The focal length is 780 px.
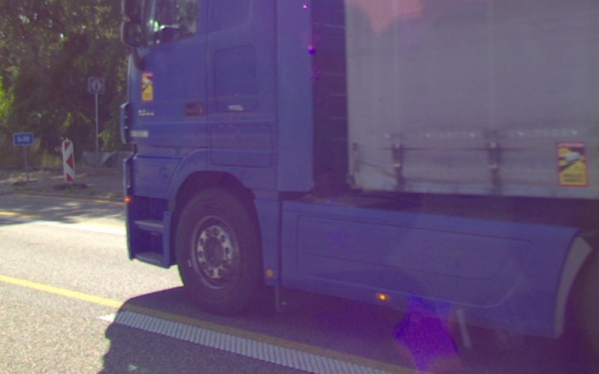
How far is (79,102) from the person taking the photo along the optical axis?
38180mm

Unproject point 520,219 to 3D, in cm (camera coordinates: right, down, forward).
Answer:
(129, 18, 454)

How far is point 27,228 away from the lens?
13.1m

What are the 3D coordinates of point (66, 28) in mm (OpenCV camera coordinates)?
(-10651, -7094, 35299)

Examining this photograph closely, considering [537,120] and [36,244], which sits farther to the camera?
[36,244]

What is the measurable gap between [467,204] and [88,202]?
1414 cm

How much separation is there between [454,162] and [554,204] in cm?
95

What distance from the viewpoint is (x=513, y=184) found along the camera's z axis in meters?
4.61

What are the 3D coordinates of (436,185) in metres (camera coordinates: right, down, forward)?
(0.86, -0.02, 4.85)

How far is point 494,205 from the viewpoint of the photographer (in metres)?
5.27

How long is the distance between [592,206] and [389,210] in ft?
4.19

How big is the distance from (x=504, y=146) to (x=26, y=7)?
111 ft

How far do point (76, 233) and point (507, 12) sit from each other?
9358 millimetres

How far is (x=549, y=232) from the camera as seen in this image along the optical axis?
4.44m

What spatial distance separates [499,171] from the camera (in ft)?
15.4

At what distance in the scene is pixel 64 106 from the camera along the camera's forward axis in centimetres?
3883

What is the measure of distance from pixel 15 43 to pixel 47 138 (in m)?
4.52

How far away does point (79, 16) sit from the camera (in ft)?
97.6

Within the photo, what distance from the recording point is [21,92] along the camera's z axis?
140 feet
